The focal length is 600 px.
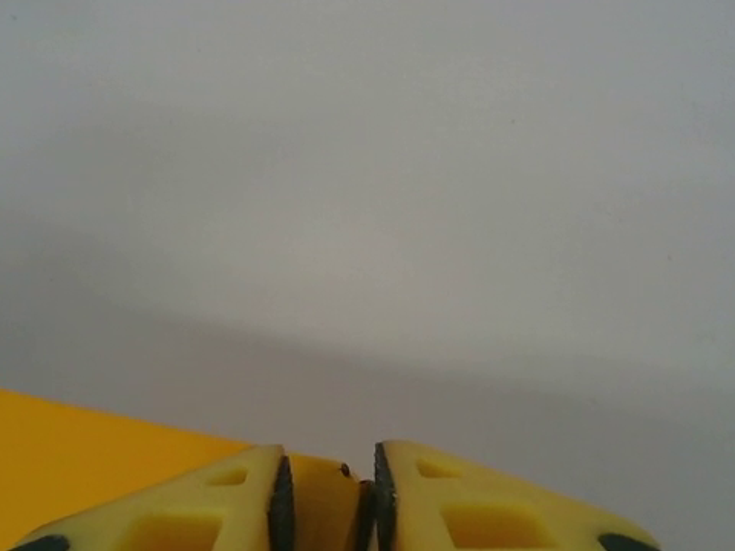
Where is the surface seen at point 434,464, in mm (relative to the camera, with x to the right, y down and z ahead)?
(9, 26, 85)

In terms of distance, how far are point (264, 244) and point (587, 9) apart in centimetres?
20.4

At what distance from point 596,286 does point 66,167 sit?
29.8cm

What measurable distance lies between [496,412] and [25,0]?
0.553 metres

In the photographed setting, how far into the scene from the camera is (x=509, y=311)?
8.69 inches

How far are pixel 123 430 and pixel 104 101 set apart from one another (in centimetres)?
32.3

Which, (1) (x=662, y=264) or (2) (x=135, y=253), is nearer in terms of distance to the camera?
(1) (x=662, y=264)

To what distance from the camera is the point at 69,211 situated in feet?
1.044

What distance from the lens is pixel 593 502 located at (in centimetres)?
18.0

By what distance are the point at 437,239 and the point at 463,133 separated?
0.061 meters

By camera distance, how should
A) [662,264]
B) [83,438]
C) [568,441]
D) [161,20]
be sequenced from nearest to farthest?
[83,438], [568,441], [662,264], [161,20]

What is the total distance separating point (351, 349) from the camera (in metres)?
0.227

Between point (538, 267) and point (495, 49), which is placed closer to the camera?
point (538, 267)

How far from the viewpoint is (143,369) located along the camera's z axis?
0.245 meters

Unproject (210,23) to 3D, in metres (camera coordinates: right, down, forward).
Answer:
(-0.108, -0.173, 0.396)

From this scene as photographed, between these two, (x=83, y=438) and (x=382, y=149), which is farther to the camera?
(x=382, y=149)

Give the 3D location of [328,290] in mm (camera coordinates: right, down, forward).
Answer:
(-16, 6, 246)

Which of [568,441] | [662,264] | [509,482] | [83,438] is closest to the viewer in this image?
[509,482]

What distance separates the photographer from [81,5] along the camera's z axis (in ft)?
1.537

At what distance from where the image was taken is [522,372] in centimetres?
20.7

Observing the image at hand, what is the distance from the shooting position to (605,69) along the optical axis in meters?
0.279

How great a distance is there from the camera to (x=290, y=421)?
0.216 meters

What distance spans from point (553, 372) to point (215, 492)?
0.153m
